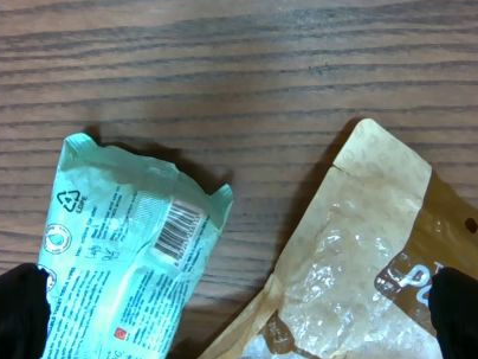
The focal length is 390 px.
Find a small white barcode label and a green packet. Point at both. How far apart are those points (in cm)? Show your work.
Small white barcode label: pixel (186, 216), depth ~ 16.8 cm
Green packet: pixel (136, 222), depth ~ 16.7 cm
Gap across the image ~ 2.1 cm
Depth gap = 16.8 - 16.7 = 0.1 cm
Distance = sqrt(gap across the image**2 + depth gap**2) = sqrt(2.1**2 + 0.1**2) = 2.1 cm
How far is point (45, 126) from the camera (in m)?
0.180
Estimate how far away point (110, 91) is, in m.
0.177
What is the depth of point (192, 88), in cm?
17.7
